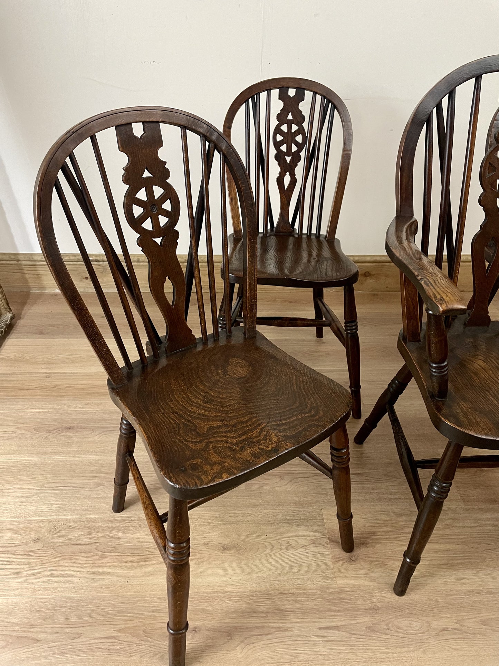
breadth of the carved wheel splat located at [155, 224] (m) ... 0.08
the hoop back chair frame located at [299, 221] longest dimension (m) ... 0.91
the carved wheel splat located at [155, 224] major axis length (m) ... 0.42
the carved wheel splat located at [155, 224] distance from lens (m) ... 1.22
